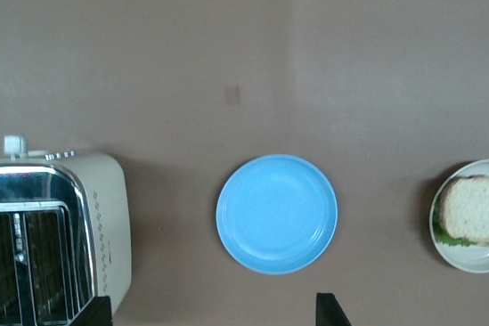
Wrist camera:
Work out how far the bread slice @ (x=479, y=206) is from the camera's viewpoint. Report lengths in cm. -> 54.2 cm
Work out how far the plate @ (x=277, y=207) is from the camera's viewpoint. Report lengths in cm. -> 57.3 cm
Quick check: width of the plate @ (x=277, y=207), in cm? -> 19.8 cm
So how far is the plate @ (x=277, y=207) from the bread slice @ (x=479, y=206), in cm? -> 31.9 cm
